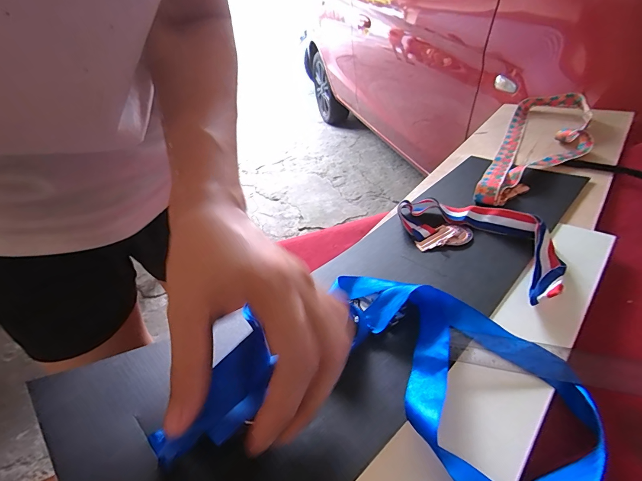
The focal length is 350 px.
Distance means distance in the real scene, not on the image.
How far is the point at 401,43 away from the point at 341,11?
41.3cm

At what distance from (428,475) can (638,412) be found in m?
0.15

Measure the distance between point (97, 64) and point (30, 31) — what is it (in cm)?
3.9

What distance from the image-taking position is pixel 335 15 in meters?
2.12

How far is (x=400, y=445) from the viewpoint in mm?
210

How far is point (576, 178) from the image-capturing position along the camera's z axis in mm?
441

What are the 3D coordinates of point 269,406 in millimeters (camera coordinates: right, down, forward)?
(-24, 76, 158)

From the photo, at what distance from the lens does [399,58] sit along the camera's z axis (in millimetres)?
2122

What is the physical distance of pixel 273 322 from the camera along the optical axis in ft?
0.54

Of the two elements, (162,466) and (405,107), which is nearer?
(162,466)

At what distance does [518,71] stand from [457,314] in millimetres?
952

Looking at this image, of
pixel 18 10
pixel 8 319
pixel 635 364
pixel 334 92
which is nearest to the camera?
pixel 18 10

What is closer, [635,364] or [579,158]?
[635,364]

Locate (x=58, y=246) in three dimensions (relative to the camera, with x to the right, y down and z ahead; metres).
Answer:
(-0.291, 0.007, 0.382)

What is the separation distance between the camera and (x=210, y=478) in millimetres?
176

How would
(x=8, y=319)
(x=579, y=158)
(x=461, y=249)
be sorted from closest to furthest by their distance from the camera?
(x=461, y=249)
(x=8, y=319)
(x=579, y=158)

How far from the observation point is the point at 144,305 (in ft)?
1.52

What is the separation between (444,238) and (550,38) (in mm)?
1511

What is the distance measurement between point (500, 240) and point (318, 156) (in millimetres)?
2082

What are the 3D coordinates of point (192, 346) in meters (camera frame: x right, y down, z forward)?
(-0.066, 0.055, 0.177)

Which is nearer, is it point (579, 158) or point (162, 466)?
point (162, 466)

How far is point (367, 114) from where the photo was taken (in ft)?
6.15

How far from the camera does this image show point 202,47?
0.32 metres
